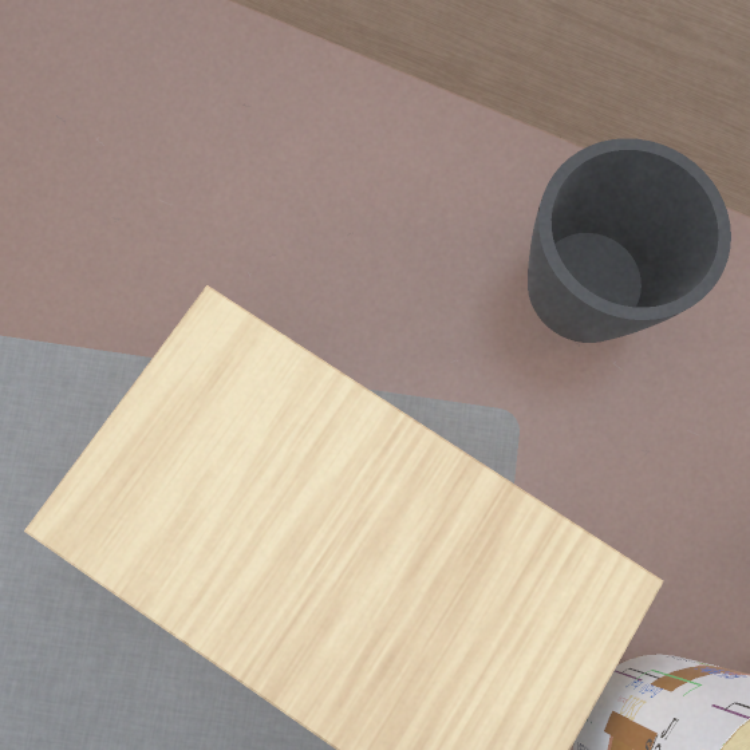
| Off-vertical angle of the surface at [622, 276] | 90 degrees |
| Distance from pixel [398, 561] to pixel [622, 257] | 15.9 cm |
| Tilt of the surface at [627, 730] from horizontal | 90 degrees |
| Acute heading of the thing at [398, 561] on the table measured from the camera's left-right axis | 33 degrees |
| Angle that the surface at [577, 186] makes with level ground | 83 degrees |
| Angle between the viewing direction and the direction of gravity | 13 degrees |
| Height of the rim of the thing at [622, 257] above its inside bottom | 5.6 cm |
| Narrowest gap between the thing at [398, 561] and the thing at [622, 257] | 6.2 cm |
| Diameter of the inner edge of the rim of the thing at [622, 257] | 5.7 cm |
